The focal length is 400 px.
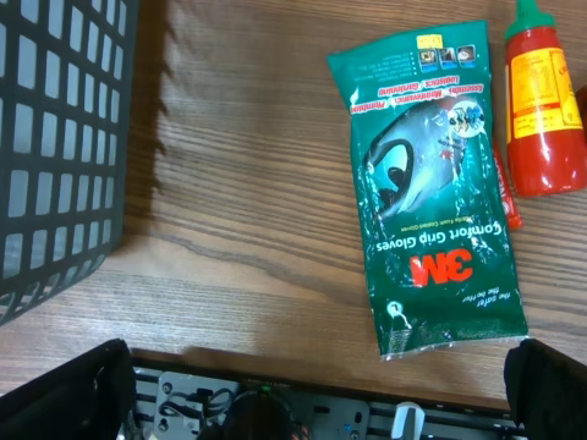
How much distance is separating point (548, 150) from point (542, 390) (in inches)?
11.34

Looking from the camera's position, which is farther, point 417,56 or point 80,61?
point 417,56

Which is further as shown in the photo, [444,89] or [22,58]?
[444,89]

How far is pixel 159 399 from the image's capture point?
0.385 meters

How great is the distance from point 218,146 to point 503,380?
1.193 ft

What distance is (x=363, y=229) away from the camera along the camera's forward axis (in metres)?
0.372

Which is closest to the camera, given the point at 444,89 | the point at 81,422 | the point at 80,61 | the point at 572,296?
the point at 81,422

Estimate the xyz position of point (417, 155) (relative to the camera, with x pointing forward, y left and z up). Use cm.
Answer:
(34.9, -11.2, 5.8)

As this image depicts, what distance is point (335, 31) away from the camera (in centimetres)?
37.4

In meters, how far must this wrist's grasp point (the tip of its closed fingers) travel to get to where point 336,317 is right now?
0.305

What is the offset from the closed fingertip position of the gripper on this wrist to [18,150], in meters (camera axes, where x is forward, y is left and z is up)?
(0.141, 0.162, 0.073)

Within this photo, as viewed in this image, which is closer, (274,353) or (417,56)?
(417,56)

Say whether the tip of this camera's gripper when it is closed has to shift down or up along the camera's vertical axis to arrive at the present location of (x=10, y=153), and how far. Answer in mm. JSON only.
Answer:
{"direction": "up", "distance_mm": 70}

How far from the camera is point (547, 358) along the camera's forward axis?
0.261ft

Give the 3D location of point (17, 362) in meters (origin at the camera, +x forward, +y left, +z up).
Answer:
(0.432, 0.284, -0.148)

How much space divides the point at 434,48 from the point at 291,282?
9.92 inches

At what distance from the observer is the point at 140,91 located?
1.307ft

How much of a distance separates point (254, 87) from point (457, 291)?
0.274 metres

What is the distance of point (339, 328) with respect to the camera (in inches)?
15.42

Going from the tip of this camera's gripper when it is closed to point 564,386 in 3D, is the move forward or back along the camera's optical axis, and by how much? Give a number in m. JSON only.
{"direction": "back", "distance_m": 0.022}

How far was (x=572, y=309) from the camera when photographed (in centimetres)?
36.5

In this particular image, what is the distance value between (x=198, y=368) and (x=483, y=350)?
0.937 feet

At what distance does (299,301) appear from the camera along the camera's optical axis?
0.395 metres

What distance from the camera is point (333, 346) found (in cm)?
39.3

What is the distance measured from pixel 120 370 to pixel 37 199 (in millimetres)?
209

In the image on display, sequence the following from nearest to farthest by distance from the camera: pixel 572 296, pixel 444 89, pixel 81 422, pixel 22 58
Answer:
pixel 81 422 → pixel 22 58 → pixel 444 89 → pixel 572 296

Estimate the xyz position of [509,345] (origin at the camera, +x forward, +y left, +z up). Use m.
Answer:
(0.372, -0.212, -0.123)
